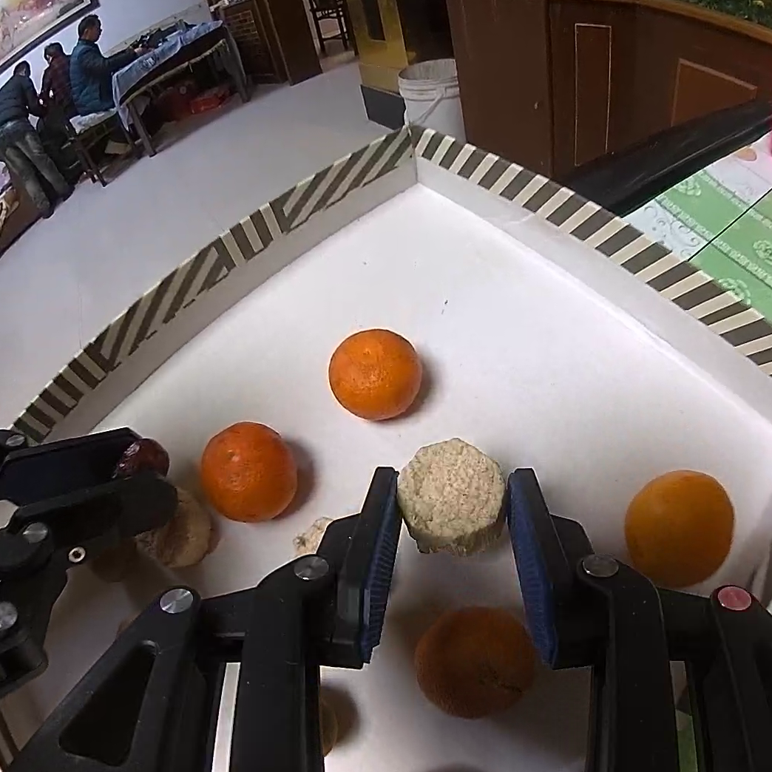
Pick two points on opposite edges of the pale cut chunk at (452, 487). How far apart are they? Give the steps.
True size ≈ 3.1 cm
Edges: (447, 552), (456, 437)
Size in the image = √((456 − 447)² + (552 − 437)²) = 115 px
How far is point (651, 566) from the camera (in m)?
0.107
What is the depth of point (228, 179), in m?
1.960
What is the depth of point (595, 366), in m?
0.162
